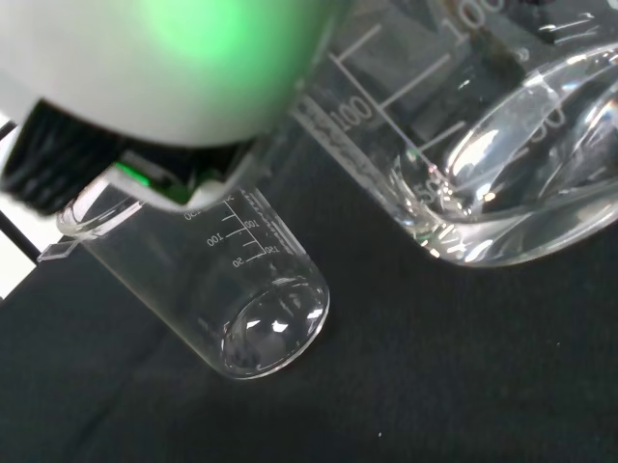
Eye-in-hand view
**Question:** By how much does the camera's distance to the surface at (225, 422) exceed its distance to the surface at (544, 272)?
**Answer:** 3.5 cm

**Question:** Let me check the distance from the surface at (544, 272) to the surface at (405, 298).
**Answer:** 5.2 cm

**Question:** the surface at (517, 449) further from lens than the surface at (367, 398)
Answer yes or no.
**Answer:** no

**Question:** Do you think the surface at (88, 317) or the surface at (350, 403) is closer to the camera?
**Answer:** the surface at (350, 403)

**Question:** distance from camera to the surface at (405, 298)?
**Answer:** 22.7 cm

